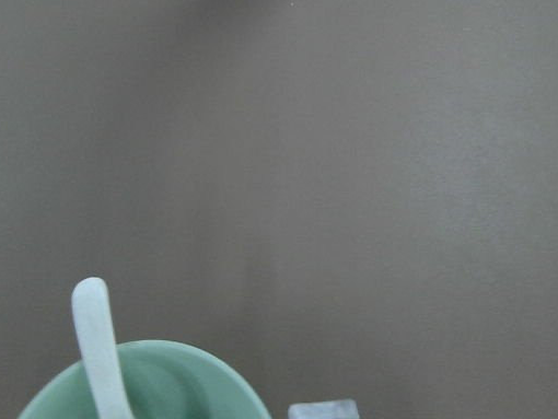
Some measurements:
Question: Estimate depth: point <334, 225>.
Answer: 33.1 cm

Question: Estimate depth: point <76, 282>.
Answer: 33.0 cm

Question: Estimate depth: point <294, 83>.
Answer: 39.1 cm

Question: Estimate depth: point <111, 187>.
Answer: 36.2 cm

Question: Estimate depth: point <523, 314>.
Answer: 29.3 cm

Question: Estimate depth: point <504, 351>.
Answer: 28.4 cm

